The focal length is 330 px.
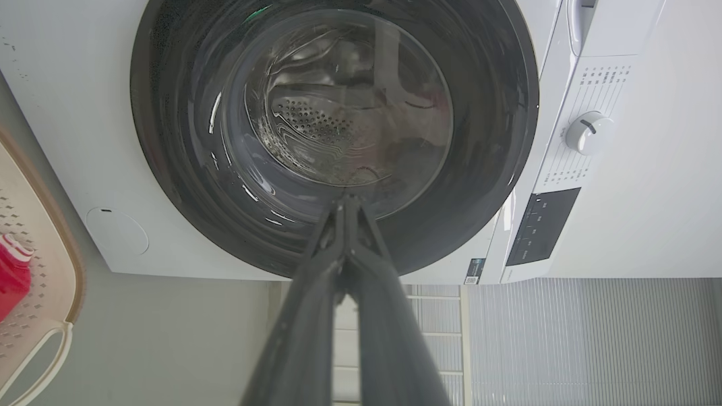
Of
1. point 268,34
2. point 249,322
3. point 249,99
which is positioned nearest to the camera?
point 268,34

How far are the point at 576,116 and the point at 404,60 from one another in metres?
0.25

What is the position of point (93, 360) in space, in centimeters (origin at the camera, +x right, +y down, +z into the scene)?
(-52.7, 31.1, 62.8)

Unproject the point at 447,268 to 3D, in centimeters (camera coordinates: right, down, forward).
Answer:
(15.2, 11.7, 59.8)

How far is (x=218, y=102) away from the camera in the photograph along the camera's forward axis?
42.7 cm

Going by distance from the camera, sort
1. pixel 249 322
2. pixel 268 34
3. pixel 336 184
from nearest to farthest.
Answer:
pixel 268 34
pixel 336 184
pixel 249 322

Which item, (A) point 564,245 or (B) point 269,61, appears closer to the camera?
(B) point 269,61

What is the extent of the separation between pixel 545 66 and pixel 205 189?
0.47 metres

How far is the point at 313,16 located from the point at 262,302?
1.54m

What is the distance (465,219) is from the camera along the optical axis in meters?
0.48

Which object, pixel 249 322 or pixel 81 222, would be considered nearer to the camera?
pixel 81 222

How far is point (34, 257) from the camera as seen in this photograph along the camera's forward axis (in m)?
0.40

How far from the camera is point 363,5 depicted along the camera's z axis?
35.6 cm

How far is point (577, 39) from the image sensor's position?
38.1 centimetres

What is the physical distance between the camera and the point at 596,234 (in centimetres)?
60.4

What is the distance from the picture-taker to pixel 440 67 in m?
0.39

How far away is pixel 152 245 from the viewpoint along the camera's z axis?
58.1 cm

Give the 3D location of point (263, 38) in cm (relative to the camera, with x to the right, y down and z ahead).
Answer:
(-12.0, -20.2, 39.3)

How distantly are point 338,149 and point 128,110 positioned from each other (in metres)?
0.30

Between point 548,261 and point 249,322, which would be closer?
point 548,261

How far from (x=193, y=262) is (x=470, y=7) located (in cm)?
59.1

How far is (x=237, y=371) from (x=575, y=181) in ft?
4.60

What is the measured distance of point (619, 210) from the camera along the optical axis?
0.57 metres
